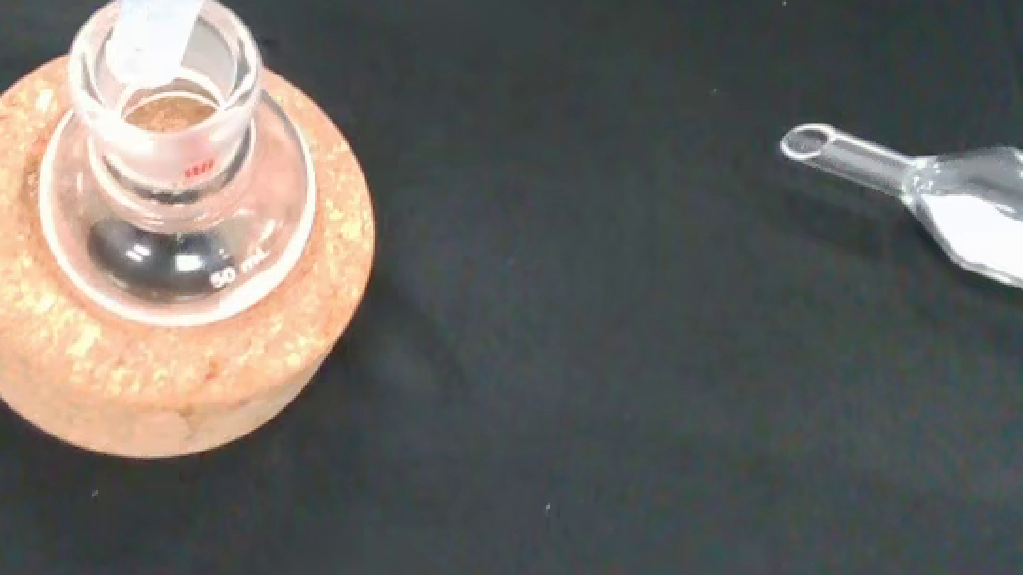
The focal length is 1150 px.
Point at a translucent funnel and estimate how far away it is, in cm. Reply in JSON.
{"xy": [967, 197], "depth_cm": 32.5}
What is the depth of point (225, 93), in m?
0.181
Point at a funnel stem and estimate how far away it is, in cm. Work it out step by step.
Position in the image: (816, 146)
Endpoints: (786, 134), (906, 178)
Span in pixels = √((906 − 786)² + (178 − 134)²) = 128 px
Actual span ≈ 3.5 cm
Depth = focal length × actual span / span in pixels = 1150 × 3.5 / 128 = 31.4 cm
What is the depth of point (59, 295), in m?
0.201
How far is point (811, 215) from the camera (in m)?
0.316
